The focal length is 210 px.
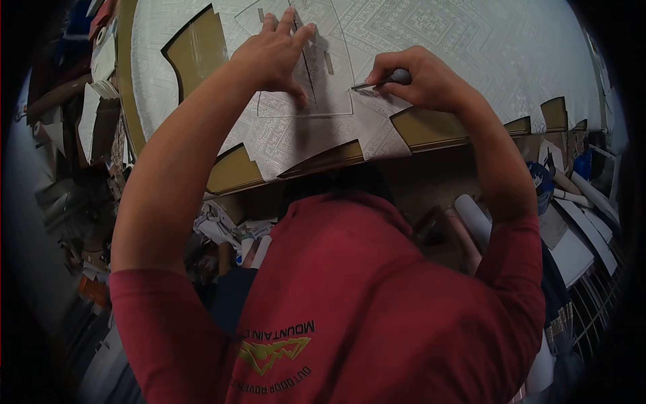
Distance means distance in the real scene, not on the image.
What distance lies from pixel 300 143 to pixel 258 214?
1.36 meters

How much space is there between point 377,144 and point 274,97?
0.19 m

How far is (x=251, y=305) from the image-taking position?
191 mm

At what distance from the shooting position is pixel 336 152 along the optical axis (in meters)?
0.35

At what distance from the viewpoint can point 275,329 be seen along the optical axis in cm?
16.3

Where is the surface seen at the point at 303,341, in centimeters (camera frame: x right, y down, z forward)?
(-1.4, 12.5, 14.7)

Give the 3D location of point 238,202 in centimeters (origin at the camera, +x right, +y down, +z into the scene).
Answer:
(-65.7, 4.3, 157.5)

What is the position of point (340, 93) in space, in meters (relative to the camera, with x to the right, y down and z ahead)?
(0.034, -0.167, 0.301)

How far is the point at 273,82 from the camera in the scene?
23.3 centimetres

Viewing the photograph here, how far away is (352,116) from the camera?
31.7 cm

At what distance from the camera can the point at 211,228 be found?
159.4 centimetres

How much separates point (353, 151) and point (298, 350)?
302 millimetres

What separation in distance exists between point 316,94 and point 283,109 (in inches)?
2.43

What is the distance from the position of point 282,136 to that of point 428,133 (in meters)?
0.26

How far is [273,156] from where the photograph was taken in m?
0.36

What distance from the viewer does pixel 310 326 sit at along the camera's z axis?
0.16 m

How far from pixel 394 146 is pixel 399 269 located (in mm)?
201

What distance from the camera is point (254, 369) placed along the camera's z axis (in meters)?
0.12
